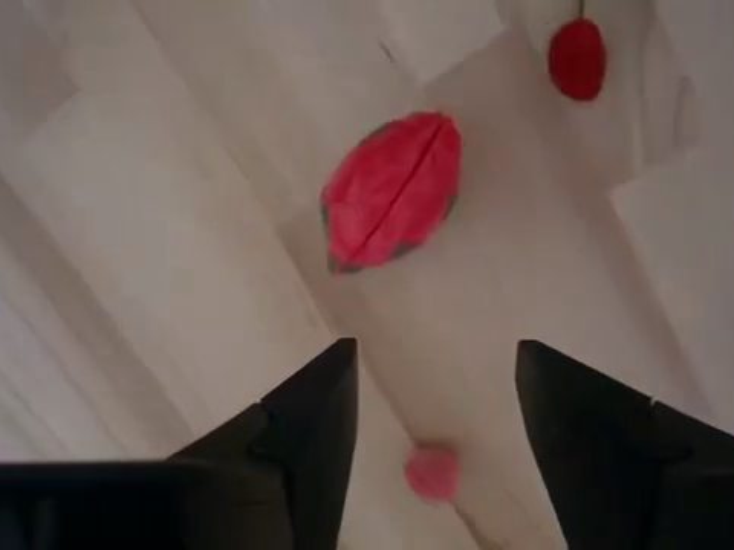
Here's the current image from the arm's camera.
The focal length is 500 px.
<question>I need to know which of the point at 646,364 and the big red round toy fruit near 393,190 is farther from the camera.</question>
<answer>point at 646,364</answer>
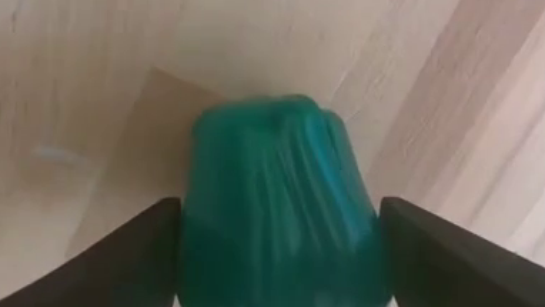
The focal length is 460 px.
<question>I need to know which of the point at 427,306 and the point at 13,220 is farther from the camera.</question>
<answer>point at 13,220</answer>
